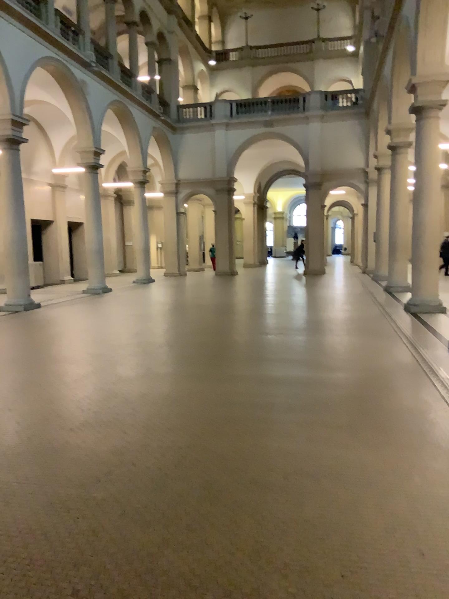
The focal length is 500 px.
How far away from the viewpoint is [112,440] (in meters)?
3.85

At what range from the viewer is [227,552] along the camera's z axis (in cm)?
245

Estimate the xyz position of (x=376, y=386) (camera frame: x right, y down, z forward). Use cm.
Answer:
(153, 93, 497)

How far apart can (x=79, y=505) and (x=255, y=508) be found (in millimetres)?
1022

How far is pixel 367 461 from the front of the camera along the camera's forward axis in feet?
11.2

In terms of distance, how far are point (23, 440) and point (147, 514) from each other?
159cm

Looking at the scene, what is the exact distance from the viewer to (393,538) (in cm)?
253

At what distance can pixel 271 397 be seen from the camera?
15.7 feet

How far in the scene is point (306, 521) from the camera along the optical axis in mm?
2697

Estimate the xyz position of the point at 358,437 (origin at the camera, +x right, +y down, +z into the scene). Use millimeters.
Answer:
(1029, 1107, 3797)

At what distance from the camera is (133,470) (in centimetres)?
333

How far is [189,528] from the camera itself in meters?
2.64

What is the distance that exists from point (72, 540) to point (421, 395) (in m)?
3.42

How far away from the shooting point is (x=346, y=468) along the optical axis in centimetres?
331

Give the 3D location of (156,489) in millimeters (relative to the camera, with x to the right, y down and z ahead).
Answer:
(-414, 1214, 3070)
